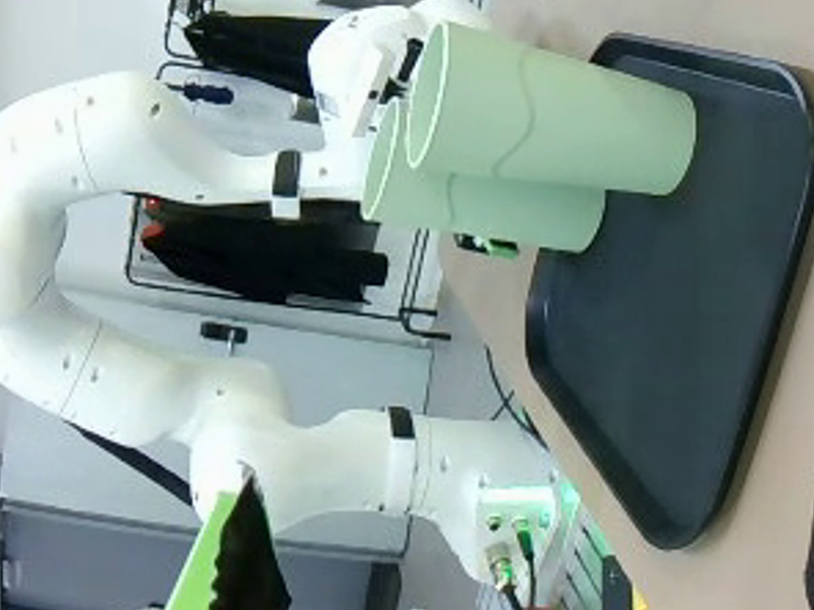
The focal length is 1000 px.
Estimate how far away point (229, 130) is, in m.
4.069
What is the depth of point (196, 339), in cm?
427.1
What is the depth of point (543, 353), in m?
0.756
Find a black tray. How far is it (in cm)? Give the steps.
Location: (655, 325)
Opposite edges: (608, 484), (724, 54)
Size in pixels = sqrt((724 - 608)**2 + (484 - 54)**2) = 445 px
Physical size ~ 26.6 cm
Distance from the camera = focal length * physical size / size in pixels = 1000 * 26.6 / 445 = 59.8 cm
